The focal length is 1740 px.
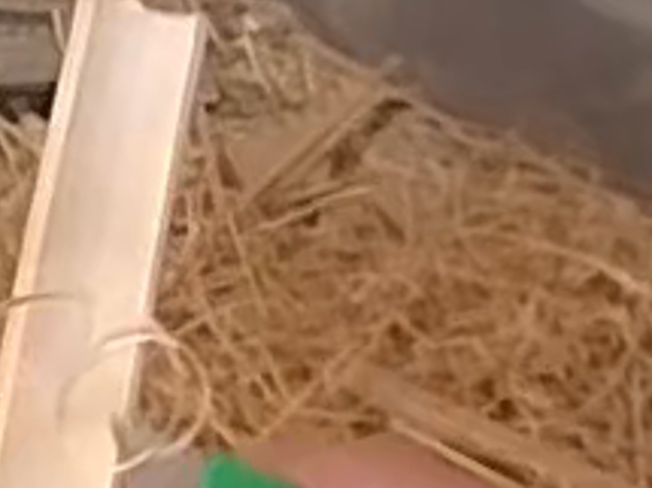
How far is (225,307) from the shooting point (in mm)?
1330

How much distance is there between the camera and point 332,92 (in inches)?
60.63

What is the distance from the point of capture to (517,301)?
128.6 cm

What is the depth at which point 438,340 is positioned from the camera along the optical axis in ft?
4.222

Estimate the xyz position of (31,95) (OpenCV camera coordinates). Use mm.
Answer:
(-252, -129, 1489)

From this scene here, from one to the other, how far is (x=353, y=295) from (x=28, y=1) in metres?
0.436

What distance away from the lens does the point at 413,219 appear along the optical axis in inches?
53.98

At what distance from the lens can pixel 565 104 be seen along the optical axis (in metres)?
1.480

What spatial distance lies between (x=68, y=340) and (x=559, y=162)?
3.835 feet

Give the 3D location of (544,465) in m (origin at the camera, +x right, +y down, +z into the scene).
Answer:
(0.145, 0.149, 1.195)

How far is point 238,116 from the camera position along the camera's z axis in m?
1.537

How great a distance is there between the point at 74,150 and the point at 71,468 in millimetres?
68

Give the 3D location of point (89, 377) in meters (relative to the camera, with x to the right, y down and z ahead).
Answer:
(-0.047, 0.027, 0.347)

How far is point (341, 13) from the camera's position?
1599 mm

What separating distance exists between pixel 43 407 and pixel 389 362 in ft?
3.016

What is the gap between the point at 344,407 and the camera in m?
1.248
